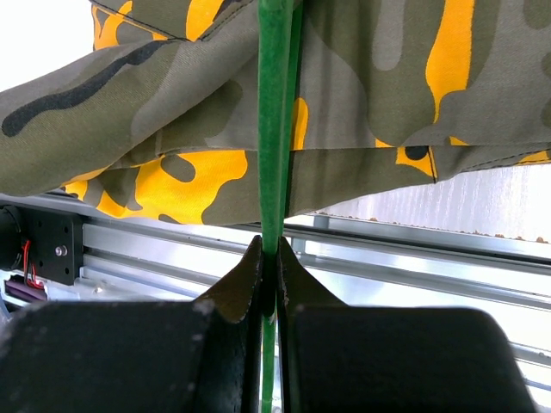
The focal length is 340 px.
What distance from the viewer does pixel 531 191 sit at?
0.557 feet

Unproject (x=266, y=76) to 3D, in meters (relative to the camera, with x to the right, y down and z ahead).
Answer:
(-0.003, -0.032, 0.084)

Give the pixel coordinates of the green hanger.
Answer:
[275,129]

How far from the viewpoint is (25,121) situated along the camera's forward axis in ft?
0.498

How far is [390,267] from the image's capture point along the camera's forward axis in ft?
0.665

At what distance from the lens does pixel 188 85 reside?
15.9cm

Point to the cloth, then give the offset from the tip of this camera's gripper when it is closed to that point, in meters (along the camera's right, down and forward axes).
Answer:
(387, 86), offset (0.057, -0.076, 0.014)

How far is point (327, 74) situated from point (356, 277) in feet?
0.399

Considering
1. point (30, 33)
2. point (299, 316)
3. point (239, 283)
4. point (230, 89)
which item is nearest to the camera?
point (299, 316)

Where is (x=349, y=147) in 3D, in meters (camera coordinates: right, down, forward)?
(0.037, -0.030, 0.172)

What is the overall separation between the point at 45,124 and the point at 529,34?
0.212 meters

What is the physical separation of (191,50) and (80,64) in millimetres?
63

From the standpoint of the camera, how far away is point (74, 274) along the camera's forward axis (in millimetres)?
320

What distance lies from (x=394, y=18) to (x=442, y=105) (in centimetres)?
4.6

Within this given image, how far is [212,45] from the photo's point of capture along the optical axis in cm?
15.4

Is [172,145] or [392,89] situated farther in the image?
[172,145]

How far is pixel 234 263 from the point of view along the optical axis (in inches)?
9.87

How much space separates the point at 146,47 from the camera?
6.42 inches
